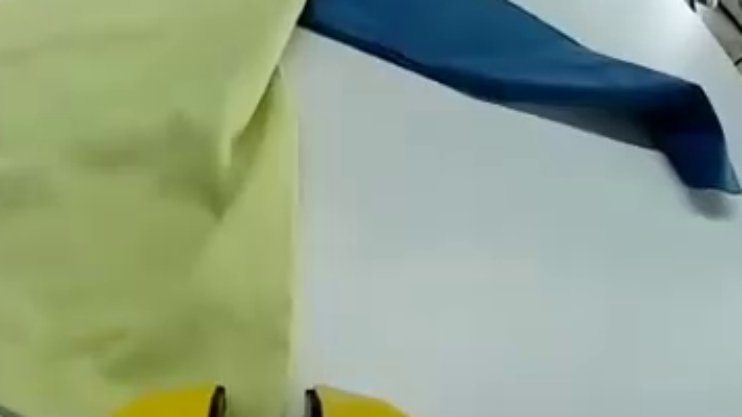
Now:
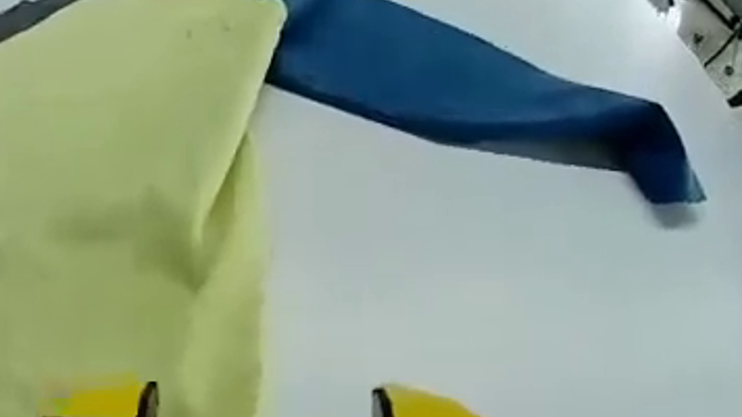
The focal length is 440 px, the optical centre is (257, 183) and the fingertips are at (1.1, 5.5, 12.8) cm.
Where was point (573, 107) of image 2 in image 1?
[611, 78]
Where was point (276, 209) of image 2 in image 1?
[309, 145]
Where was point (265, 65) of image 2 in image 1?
[299, 9]
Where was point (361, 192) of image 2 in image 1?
[398, 139]
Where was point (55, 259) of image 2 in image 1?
[70, 186]
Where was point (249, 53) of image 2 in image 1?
out of view
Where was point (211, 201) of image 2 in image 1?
[240, 127]
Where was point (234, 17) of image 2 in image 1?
out of view
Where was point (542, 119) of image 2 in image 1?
[582, 86]
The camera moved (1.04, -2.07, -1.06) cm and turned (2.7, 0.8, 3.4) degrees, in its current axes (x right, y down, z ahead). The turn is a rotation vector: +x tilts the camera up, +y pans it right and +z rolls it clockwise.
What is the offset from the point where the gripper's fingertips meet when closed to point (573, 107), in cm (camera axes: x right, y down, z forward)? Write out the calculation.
Match in image 1: (611, 78)
Lens distortion: too large to triangulate
Estimated depth: about 19.8 cm
Right of the camera: about 17.7 cm
Down from the camera: about -4.3 cm
Offset = (right, down, depth) - fingertips = (17.7, -4.3, 19.8) - (1.1, 5.5, 12.8) = (16.6, -9.8, 7.0) cm
Is that point where the fingertips would close? no
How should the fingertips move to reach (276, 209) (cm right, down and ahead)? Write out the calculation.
Match in image 1: (309, 145)
Lens distortion: small
Without the rotation = (309, 145) rotated by (-2.7, -0.8, -3.4) degrees = (301, 163)
Shift in y = 163 - 209 = -46 px
Pixels from centre = 163 - 183 = -20 px
Depth = (focal length * move down - pixels from centre * move ahead) / shift = (440 * (-2.07) - (-20) * (-1.06)) / (-46) = (-910.8 - 21.2) / (-46) = -932 / (-46) = 20.3 cm
Right of the camera = (x - centre x) * depth / focal length = (276 - 257) * 20.3 / 440 = 0.9 cm
Down from the camera = (y - centre y) * depth / focal length = (209 - 183) * 20.3 / 440 = 1.2 cm
Offset = (right, down, depth) - fingertips = (0.9, 1.2, 20.3) - (1.1, 5.5, 12.8) = (-0.2, -4.3, 7.5) cm
Is that point where the fingertips would close? no
